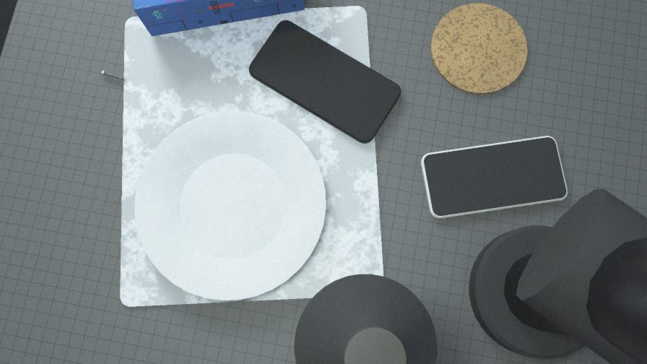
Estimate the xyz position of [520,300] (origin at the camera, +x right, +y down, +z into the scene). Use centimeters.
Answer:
(17.3, 10.4, 52.6)

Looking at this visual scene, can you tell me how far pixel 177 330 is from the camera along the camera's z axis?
59.9 centimetres

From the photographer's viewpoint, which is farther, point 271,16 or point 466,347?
point 271,16

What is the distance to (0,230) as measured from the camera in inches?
24.42

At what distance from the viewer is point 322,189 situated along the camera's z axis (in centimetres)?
60.2

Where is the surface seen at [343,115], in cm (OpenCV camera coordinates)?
(2.1, -7.0, 62.9)

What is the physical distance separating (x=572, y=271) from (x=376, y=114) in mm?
301

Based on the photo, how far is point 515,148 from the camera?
24.52 inches

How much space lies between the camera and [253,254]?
1.988 ft

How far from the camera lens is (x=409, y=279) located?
607 mm

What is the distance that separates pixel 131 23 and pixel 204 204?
8.69 inches

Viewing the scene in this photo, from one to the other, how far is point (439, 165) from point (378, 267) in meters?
0.123

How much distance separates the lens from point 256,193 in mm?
618

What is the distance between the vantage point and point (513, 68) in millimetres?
644

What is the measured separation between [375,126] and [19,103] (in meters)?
0.385

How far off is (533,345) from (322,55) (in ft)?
1.178

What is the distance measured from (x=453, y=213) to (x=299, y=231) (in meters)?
0.159

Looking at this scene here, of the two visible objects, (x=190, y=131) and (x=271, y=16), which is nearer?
(x=190, y=131)

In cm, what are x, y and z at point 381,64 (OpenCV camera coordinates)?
(6.3, -12.8, 65.0)

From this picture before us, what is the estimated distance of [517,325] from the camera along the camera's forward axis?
0.563m
